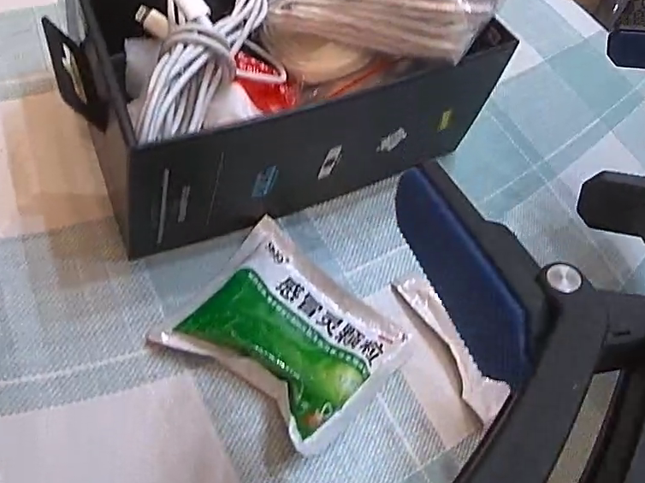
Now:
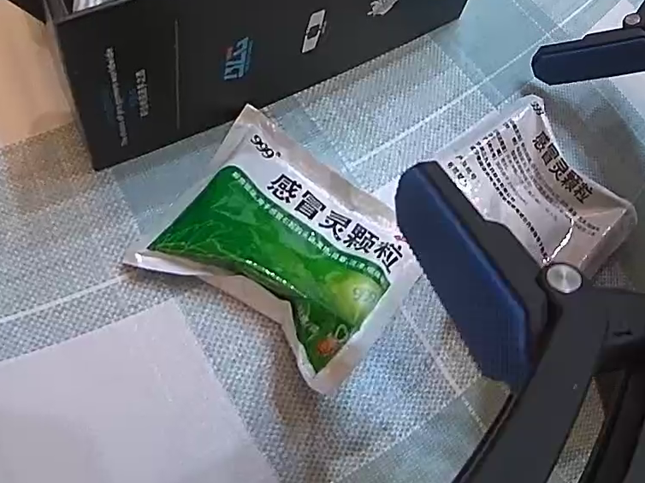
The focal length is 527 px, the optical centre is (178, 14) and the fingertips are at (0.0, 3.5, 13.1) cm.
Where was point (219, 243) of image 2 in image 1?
[233, 330]
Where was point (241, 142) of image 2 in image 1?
[257, 247]
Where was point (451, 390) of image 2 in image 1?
[413, 464]
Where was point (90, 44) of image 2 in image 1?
[151, 164]
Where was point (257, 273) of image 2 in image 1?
[261, 357]
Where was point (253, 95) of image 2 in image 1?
[271, 208]
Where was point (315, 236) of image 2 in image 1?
[312, 331]
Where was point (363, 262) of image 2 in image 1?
[349, 354]
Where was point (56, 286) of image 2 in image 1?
[87, 353]
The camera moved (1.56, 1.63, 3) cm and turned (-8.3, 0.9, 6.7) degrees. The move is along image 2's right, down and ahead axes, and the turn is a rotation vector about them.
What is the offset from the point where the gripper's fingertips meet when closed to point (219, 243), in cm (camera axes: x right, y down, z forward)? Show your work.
Same point in image 1: (233, 330)
Lens distortion: too large to triangulate
Estimated depth ≈ 13.9 cm
Right of the camera ≈ 1.2 cm
Down from the camera ≈ 6.5 cm
From the fingertips = (right, down, depth) − fingertips = (1.2, 6.5, 13.9) − (0.0, 3.5, 13.1) = (1.2, 3.0, 0.8) cm
If I closed now, would that point be between the fingertips? no
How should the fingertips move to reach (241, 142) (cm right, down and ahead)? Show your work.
Same point in image 1: (257, 247)
Lens distortion: too large to triangulate
Estimated depth ≈ 17.7 cm
Right of the camera = (x − centre x) × depth / focal length = (241 − 178) × 17.7 / 527 = 2.1 cm
Down from the camera = (y − centre y) × depth / focal length = (142 − 14) × 17.7 / 527 = 4.3 cm
From the fingertips = (right, down, depth) − fingertips = (2.1, 4.3, 17.7) − (0.0, 3.5, 13.1) = (2.1, 0.8, 4.6) cm
If I closed now, would that point be between the fingertips? no
